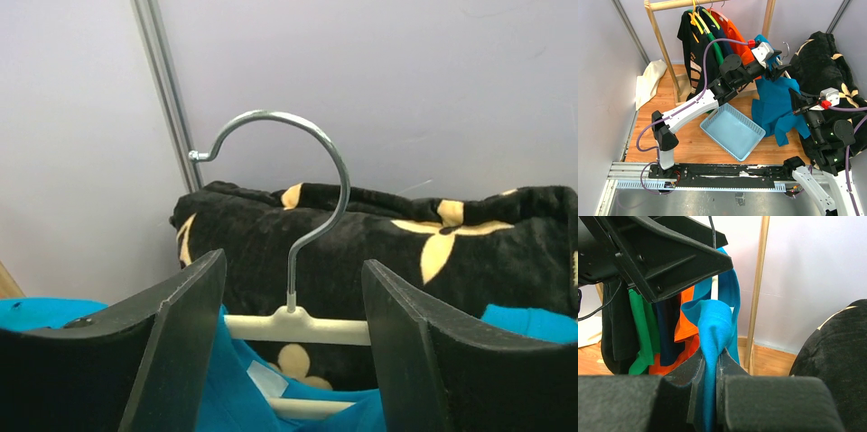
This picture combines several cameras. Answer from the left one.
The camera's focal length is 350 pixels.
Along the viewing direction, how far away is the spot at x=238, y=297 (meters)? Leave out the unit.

0.479

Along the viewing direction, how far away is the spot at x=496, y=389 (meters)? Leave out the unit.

0.054

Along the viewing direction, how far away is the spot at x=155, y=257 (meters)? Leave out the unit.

0.707

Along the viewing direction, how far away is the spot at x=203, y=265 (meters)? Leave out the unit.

0.123

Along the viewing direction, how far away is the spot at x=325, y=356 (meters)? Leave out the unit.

0.426

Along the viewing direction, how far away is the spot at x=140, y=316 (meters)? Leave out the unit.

0.079

